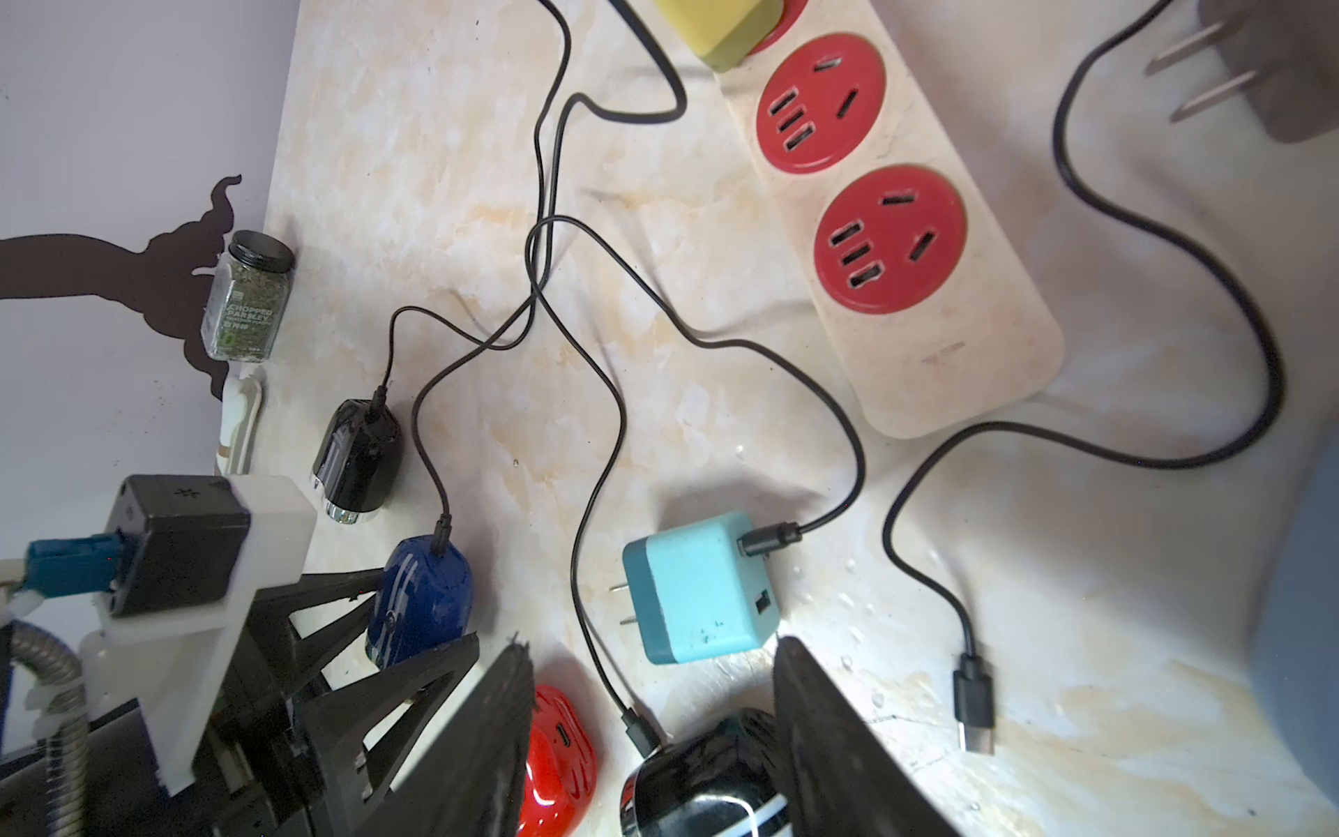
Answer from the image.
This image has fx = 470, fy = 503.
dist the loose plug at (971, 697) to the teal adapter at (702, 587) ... 8.0 centimetres.
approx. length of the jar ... 11.4 centimetres.
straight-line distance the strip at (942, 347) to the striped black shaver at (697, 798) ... 14.9 centimetres.
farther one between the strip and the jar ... The jar.
